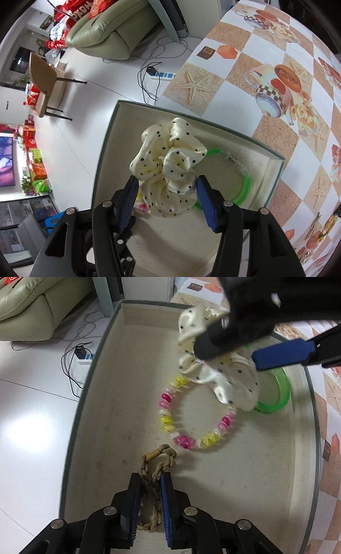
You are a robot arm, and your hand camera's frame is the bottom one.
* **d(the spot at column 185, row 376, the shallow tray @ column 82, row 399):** 3.0 inches
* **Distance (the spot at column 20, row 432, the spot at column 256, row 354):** 40.2 inches
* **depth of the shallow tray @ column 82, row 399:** 4.4 inches
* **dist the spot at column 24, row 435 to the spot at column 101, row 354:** 34.9 inches
